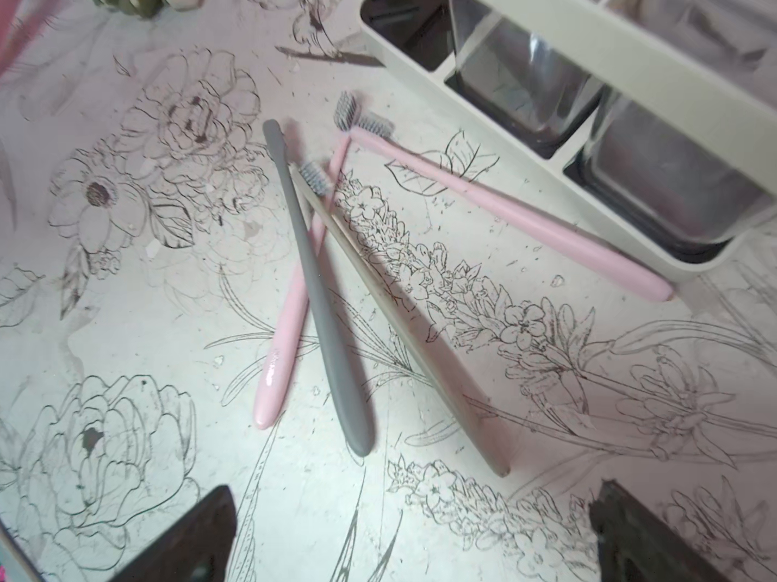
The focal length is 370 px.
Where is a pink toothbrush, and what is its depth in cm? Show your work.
Position in the image: (370, 133)
Endpoints: (356, 123), (671, 295)
Apparent size = √((671 − 356)² + (295 − 123)²) = 359 px
True size ≈ 18.3 cm
Depth = focal length × true size / apparent size = 370 × 18.3 / 359 = 18.9 cm
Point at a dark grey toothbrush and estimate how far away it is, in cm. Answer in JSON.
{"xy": [348, 400], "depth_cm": 18.6}
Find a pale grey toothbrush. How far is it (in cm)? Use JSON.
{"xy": [312, 180], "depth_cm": 20.3}
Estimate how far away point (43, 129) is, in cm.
28.1
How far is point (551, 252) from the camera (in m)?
0.186
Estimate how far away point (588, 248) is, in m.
0.174
